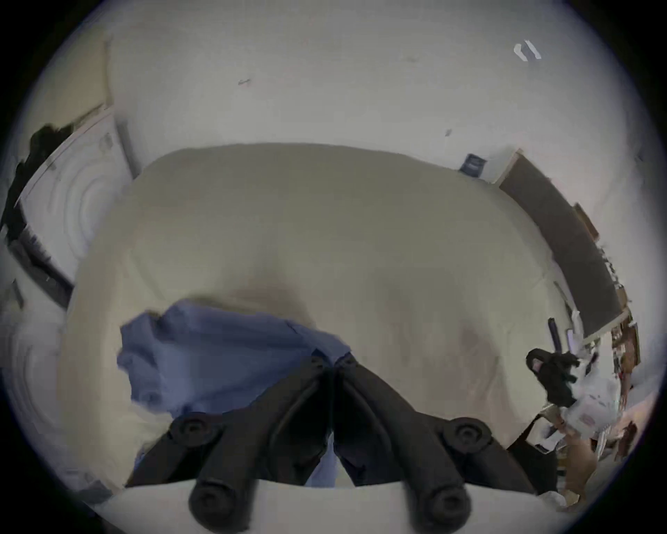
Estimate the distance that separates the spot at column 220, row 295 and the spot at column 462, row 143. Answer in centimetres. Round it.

Roughly 128 centimetres.

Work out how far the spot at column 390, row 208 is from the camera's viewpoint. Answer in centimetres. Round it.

Somewhere near 53 centimetres.

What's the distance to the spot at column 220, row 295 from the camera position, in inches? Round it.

I'd say 12 inches.

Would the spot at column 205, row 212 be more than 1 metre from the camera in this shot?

no

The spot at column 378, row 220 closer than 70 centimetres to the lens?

yes

